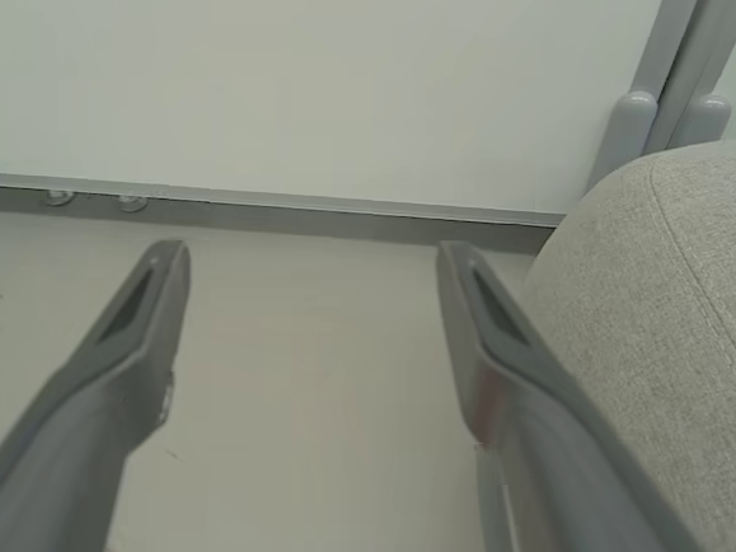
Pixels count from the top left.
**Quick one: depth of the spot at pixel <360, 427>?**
60.7 centimetres.

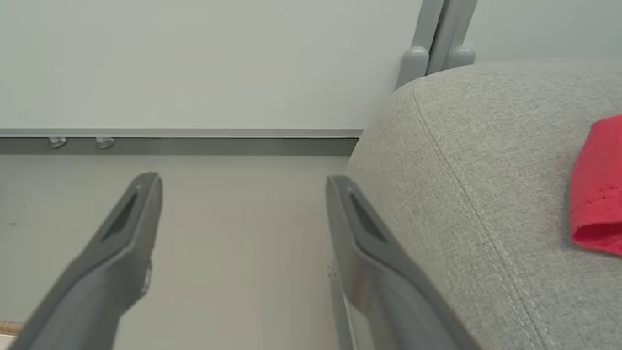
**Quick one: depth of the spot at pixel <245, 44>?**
63.2 centimetres.

